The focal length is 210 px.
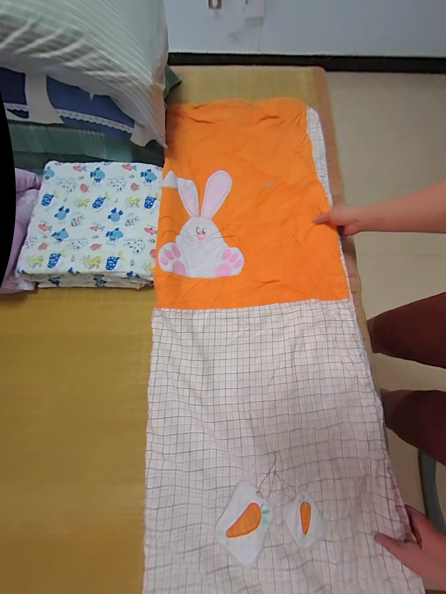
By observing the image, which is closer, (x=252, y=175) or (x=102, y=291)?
(x=102, y=291)

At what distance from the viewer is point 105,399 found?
484mm

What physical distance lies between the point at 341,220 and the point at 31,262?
0.733 metres

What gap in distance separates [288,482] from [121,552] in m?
0.355

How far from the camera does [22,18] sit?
363mm

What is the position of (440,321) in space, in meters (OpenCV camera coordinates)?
(0.501, 0.056, 0.478)

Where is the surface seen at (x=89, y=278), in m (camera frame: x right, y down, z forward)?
(-0.341, -0.046, 0.529)

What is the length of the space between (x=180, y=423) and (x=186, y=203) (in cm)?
55.7

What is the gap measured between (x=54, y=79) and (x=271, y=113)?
0.590 metres

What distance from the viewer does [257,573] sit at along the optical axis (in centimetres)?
37.6

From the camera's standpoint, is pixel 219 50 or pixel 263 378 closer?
pixel 263 378

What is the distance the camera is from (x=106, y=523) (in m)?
0.410

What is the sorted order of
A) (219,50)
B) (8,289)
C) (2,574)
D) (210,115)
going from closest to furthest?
(2,574) → (8,289) → (210,115) → (219,50)

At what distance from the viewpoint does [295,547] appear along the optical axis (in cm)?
39.1

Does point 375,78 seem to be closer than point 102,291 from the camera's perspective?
No

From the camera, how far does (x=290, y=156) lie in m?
0.641

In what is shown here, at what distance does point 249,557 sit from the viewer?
15.09 inches

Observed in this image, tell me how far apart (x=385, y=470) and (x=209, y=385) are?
37.9 cm

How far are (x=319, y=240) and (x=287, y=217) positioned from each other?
109 mm

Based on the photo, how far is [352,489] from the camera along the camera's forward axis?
41.0cm

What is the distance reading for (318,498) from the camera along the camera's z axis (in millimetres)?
411

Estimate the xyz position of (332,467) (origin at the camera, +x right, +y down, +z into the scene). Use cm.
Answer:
(22.5, 35.3, 42.7)

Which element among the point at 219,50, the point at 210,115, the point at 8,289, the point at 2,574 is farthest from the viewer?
the point at 219,50
